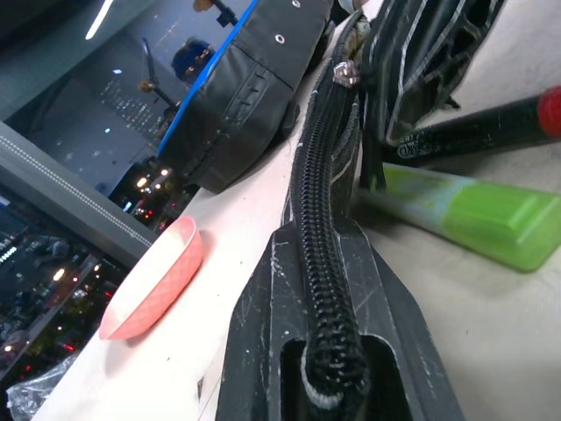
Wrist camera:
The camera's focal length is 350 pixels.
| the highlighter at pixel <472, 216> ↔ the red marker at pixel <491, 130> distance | 5.3 cm |
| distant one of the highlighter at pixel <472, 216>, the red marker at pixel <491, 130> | The red marker |
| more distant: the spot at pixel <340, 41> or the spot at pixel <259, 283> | The spot at pixel <340, 41> |
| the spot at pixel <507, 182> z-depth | 13.6 cm |
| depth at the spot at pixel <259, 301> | 6.6 cm |
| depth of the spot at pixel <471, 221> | 12.2 cm |
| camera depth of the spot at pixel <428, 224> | 14.3 cm |
